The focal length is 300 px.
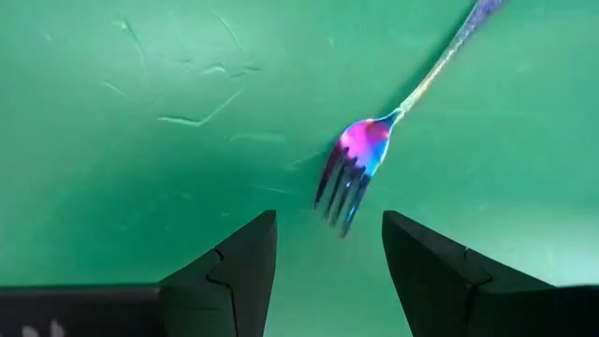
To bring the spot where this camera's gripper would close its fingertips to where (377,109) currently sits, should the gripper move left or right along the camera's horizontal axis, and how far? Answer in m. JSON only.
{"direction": "right", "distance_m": 0.024}

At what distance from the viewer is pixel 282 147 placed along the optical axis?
0.407 ft

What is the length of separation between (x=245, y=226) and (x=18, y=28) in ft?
0.297

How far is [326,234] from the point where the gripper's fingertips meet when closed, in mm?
27

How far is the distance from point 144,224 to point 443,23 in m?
0.160

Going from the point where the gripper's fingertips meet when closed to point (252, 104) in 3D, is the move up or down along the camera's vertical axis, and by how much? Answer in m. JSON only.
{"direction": "up", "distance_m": 0.045}

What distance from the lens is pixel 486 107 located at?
16.4 centimetres

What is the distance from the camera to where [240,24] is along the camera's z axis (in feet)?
0.372

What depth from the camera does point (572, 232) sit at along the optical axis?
20.7cm

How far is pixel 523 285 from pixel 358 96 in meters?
0.097

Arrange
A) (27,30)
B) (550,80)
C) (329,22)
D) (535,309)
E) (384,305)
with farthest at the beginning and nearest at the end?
(550,80) > (384,305) > (329,22) > (27,30) > (535,309)

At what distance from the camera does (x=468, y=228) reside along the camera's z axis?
0.169m

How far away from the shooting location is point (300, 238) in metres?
0.131

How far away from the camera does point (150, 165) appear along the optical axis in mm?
107

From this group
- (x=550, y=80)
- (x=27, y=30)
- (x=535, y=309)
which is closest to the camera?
(x=535, y=309)

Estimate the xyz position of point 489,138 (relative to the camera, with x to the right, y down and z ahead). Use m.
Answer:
(0.104, -0.019, 0.167)

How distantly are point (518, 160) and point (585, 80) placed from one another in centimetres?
7.7

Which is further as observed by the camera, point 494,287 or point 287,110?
point 287,110

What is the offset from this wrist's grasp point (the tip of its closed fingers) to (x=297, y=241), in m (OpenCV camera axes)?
(-0.012, 0.011, 0.021)

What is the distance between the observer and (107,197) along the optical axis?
0.103m

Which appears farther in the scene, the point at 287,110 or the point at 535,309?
the point at 287,110

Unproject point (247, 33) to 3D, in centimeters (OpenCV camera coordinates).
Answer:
(-2.1, -5.2, 11.5)

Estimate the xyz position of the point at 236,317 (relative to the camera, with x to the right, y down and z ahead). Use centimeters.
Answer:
(-1.4, 3.0, 6.2)

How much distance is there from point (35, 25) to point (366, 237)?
145mm

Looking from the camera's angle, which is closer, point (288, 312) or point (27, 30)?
point (27, 30)

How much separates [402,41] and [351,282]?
0.115 meters

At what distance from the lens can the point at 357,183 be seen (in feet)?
0.444
